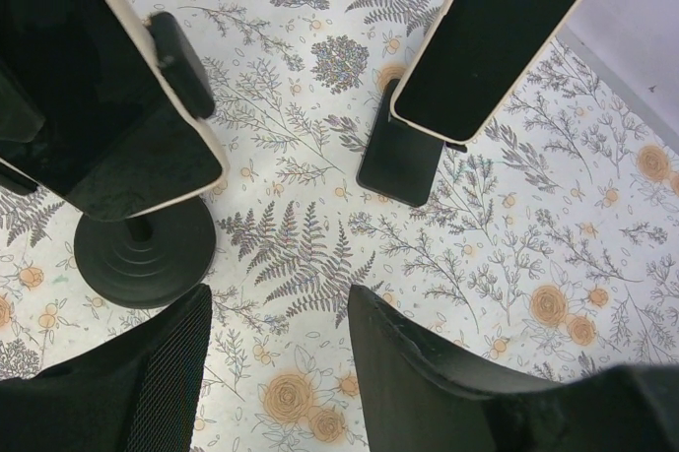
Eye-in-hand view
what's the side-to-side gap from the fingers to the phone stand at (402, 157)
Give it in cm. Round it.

11 centimeters right

